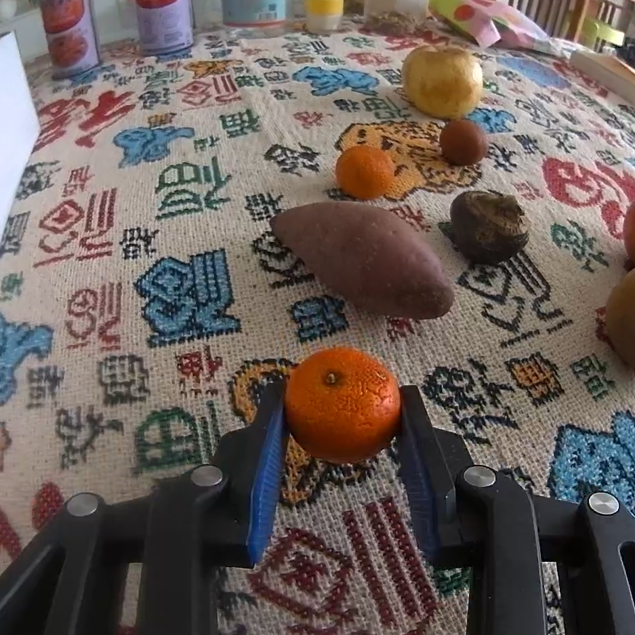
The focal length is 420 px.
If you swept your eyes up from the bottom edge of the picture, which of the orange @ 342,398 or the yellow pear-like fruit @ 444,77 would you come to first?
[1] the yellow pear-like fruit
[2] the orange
2
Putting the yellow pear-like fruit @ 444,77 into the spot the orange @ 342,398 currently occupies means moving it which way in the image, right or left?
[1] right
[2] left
2
